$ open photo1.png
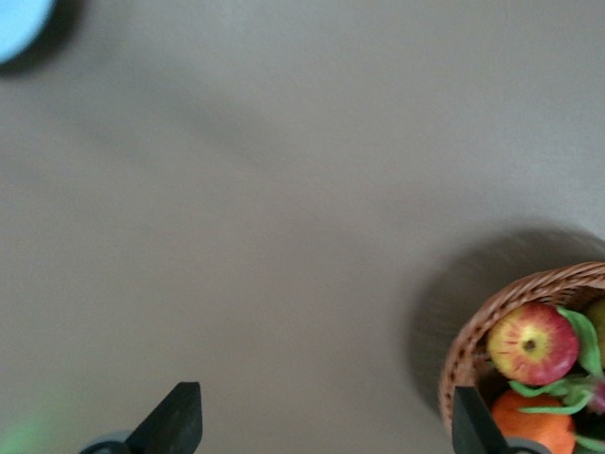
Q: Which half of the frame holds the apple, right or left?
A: right
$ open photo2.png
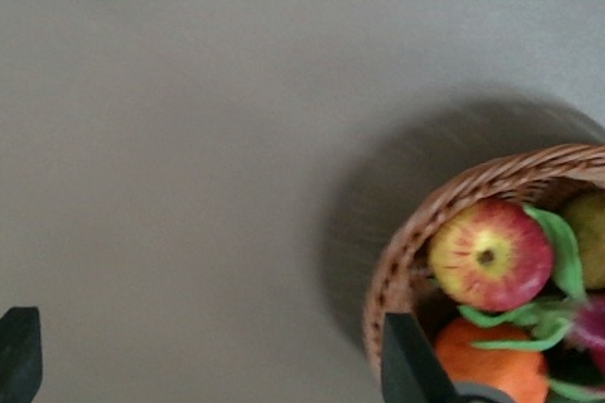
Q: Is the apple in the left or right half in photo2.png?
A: right
